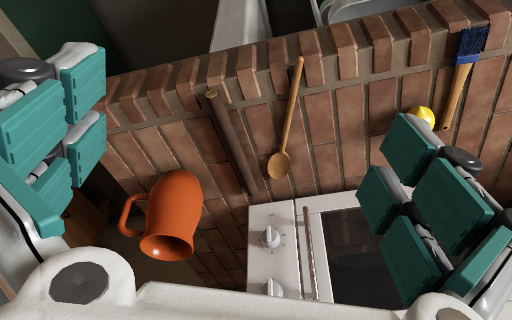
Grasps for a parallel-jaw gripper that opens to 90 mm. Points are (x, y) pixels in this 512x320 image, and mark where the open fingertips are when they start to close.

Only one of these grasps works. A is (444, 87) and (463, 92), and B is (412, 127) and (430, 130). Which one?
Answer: A

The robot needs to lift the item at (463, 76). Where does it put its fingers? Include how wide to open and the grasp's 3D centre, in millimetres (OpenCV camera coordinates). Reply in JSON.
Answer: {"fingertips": [[441, 79], [478, 69]], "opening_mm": 59, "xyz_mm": [344, -145, 570]}

